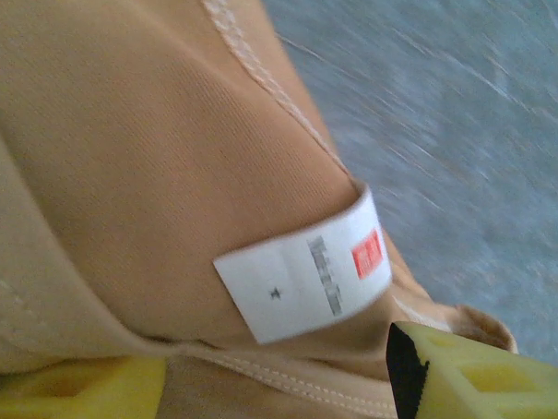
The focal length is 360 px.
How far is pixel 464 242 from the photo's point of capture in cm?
17.0

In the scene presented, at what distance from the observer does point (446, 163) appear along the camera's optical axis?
6.18 inches

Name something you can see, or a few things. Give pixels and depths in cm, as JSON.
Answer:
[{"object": "cloth", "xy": [163, 150], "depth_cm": 8.0}]

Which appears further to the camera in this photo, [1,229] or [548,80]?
[548,80]

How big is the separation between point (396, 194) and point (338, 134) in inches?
1.46

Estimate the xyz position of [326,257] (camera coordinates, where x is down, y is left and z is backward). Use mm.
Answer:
(11, -11, -87)

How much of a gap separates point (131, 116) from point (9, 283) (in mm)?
41

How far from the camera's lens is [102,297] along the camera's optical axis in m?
0.08

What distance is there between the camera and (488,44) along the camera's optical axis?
161 mm

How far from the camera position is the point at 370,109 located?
0.13 metres

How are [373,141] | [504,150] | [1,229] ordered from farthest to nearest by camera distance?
1. [504,150]
2. [373,141]
3. [1,229]

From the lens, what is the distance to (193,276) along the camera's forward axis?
84mm

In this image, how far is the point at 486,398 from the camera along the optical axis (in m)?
0.06

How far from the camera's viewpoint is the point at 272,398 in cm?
10.9

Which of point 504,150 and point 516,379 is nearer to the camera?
point 516,379

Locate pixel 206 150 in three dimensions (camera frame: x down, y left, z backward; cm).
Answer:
(-1.4, 1.7, -8.4)

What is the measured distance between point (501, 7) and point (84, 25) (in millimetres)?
173

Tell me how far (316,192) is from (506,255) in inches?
5.86
